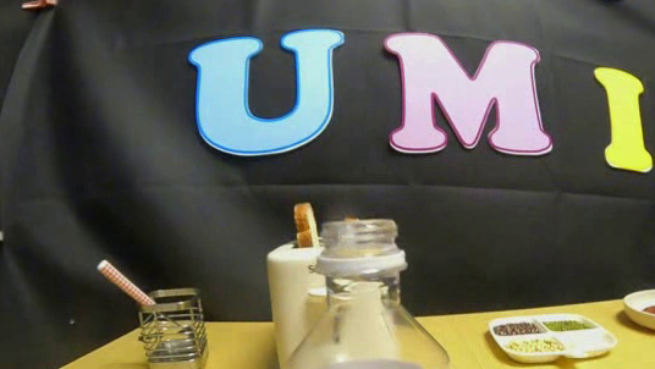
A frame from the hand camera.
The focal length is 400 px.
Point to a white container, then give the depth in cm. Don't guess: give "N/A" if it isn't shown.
(x=295, y=302), 34.4 cm

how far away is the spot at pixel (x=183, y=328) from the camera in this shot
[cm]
Around 43.1 cm.

